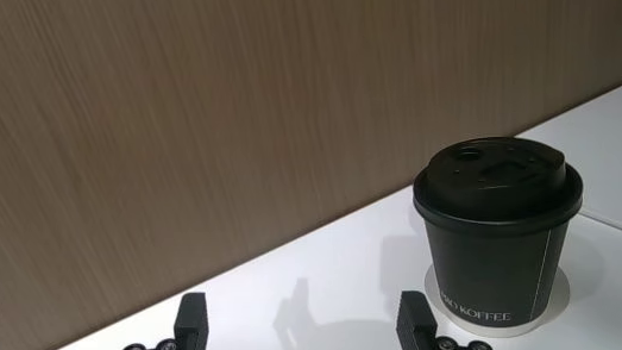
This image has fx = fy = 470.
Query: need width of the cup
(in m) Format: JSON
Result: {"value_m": 0.08}
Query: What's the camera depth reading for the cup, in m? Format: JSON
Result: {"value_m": 0.22}
